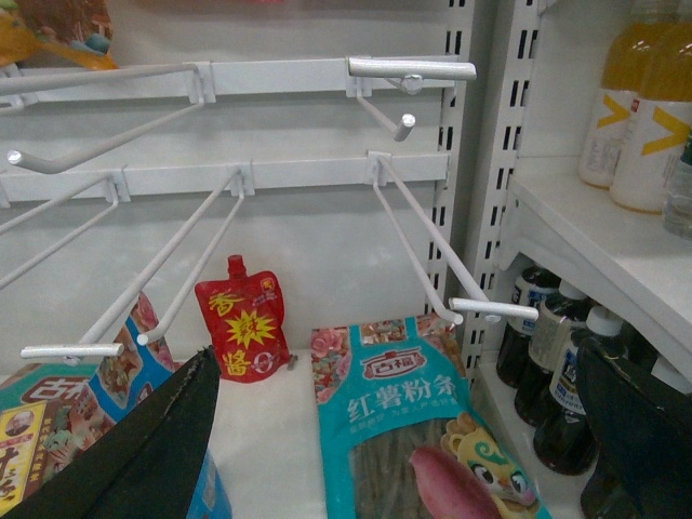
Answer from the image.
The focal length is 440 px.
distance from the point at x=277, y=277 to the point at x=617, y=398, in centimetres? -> Somewhere around 49.6 centimetres.
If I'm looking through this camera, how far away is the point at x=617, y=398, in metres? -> Estimated at 0.086 metres.
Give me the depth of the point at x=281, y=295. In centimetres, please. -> Depth: 53.0 centimetres.
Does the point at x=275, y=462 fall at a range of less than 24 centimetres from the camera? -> No.
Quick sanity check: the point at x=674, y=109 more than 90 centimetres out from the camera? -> No.
